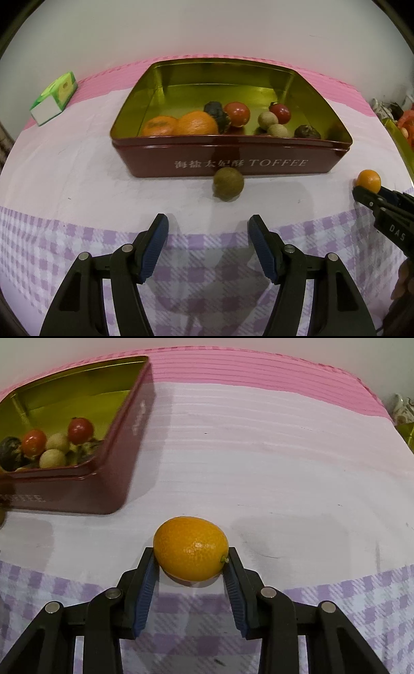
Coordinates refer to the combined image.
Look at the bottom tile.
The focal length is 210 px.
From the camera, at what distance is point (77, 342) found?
10.30 inches

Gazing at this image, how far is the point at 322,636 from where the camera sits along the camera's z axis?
5.5cm

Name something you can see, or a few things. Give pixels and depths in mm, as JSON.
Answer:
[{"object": "desk", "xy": [259, 474], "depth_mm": 163}, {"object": "kumquat", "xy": [191, 548], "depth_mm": 99}]

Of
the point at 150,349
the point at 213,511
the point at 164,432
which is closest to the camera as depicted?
the point at 213,511

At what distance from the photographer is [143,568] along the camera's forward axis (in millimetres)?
94

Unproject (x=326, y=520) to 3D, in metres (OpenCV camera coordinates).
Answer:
(0.094, 0.012, 0.145)

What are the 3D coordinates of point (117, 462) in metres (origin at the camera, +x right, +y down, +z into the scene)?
(-0.057, -0.028, 0.122)

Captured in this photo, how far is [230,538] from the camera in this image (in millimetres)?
135

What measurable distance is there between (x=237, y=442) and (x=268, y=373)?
19.1 cm

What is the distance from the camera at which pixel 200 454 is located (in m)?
0.171

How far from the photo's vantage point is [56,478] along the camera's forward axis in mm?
100

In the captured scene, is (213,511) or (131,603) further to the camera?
(213,511)

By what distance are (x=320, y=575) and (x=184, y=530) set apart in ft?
0.328

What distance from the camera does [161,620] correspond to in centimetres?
10.6

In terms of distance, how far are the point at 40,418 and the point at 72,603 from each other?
25.4 centimetres

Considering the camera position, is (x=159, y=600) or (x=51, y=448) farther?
(x=51, y=448)

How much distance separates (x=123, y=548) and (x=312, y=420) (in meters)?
0.239

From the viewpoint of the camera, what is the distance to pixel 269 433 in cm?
19.1
